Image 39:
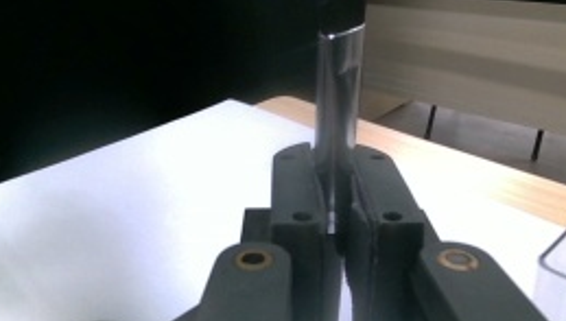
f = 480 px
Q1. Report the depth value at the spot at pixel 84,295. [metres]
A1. 0.366 m.

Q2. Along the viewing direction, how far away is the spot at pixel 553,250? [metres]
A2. 0.220 m.

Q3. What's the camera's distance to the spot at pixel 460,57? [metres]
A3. 1.585 m.

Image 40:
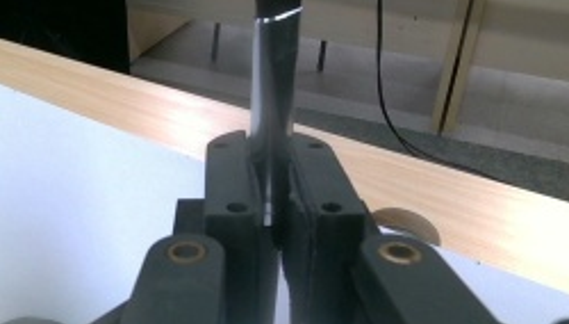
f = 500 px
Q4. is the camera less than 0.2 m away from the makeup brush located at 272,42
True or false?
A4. True.

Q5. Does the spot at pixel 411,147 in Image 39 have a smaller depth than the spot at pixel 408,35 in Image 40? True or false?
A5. True.

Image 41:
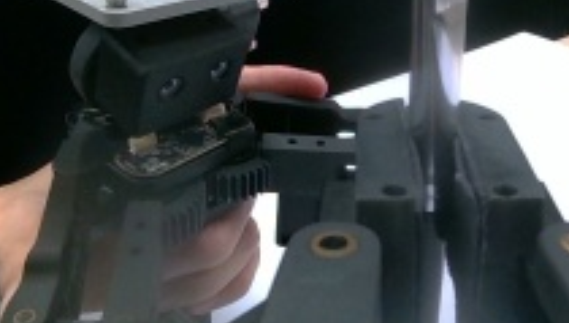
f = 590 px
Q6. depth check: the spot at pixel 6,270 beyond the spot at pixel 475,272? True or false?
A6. True.

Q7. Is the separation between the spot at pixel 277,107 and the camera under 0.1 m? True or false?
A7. False.

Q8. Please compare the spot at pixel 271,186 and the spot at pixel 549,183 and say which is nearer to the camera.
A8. The spot at pixel 271,186.

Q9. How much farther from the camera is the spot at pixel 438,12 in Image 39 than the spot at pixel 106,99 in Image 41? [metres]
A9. 1.394 m.

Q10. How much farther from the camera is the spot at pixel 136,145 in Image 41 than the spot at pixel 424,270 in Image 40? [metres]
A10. 0.125 m.

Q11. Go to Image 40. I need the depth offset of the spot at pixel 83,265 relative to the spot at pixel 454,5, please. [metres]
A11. -1.040 m.

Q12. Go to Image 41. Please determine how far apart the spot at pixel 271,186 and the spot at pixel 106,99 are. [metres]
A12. 0.062 m.

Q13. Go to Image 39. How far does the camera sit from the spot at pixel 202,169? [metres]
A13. 0.532 m.

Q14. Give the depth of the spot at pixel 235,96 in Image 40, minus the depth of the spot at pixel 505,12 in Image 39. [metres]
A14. 0.333 m.

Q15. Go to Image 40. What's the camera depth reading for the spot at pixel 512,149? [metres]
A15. 1.566 m.

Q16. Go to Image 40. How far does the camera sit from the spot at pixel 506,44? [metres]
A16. 1.339 m.

